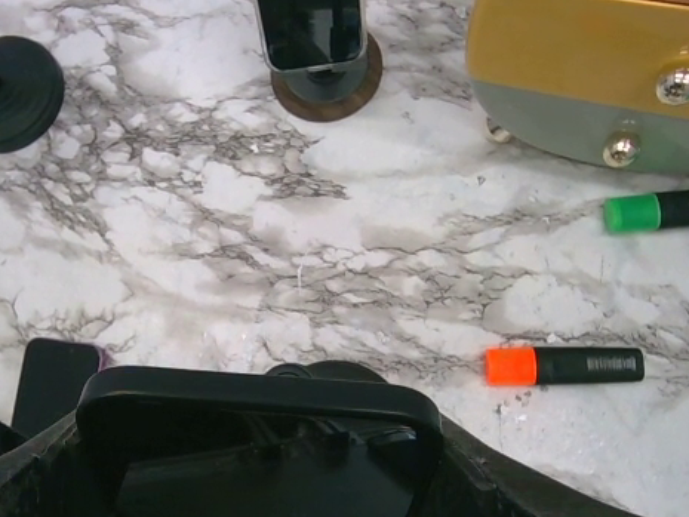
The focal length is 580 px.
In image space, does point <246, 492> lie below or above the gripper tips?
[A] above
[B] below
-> [B]
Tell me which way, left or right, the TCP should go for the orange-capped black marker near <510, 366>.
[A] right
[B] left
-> [A]
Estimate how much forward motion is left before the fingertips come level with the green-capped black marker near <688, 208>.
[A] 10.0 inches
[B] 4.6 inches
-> [A]
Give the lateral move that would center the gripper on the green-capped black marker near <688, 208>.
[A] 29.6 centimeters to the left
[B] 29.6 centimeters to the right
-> [B]
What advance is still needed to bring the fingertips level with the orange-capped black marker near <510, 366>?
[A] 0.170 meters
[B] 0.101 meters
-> [A]
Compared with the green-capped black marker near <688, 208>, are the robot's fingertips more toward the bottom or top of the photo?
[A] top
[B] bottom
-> [B]
